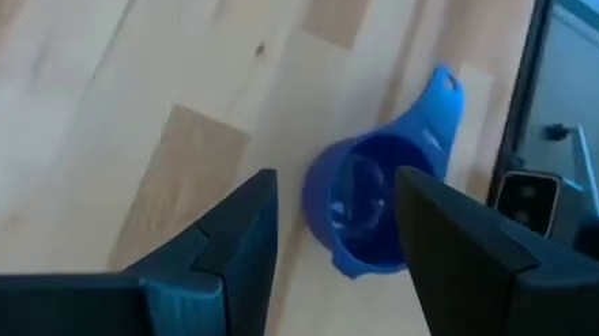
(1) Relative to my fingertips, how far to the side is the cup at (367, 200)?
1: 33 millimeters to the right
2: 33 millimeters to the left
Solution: 1
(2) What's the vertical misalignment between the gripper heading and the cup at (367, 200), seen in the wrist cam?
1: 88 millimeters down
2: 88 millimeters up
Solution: 1
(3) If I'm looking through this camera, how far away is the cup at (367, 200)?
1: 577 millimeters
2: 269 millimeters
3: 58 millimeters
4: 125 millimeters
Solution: 2
